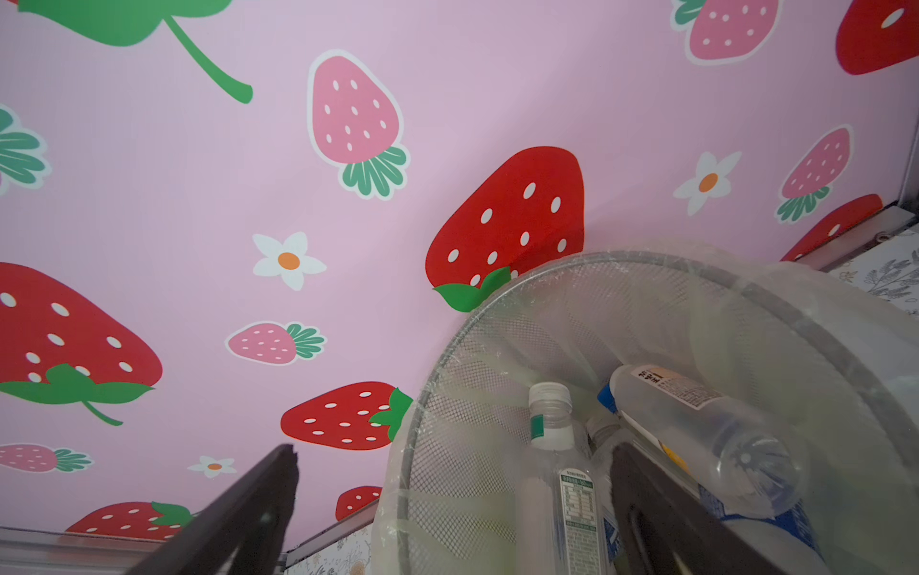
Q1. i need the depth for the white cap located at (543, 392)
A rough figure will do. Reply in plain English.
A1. From where the picture was taken, the white cap located at (543, 392) is about 313 millimetres away.

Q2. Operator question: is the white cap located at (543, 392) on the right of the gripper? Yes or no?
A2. Yes

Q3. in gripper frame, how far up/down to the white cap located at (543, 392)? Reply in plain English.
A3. The gripper's vertical error to the white cap located at (543, 392), expressed in its own frame, is 144 millimetres down.

